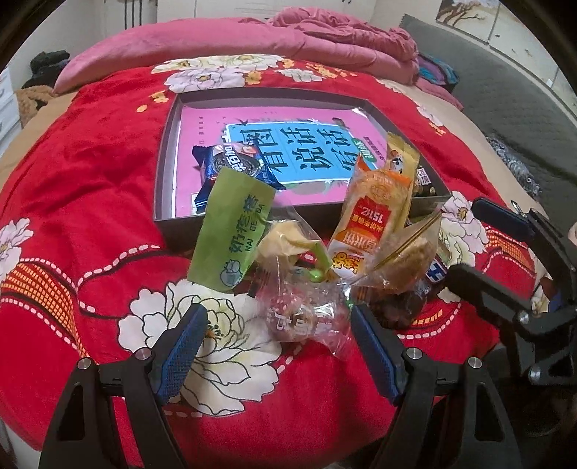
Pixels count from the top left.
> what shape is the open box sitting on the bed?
it's rectangular.
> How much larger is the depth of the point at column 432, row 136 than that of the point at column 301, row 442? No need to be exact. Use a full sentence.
Taking the point at column 301, row 442 as the reference, the point at column 432, row 136 is farther away by 27 cm.
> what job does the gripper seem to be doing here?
it seems to be moving packaged snacks into or out of the box on the bed.
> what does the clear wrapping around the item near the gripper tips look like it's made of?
it looks like thin clear plastic.
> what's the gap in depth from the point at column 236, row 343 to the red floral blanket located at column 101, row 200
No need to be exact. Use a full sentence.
From the viewpoint, the red floral blanket located at column 101, row 200 is farther than the point at column 236, row 343 by approximately 4 cm.
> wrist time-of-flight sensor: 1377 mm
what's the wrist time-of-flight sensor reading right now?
it's reading 1377 mm.
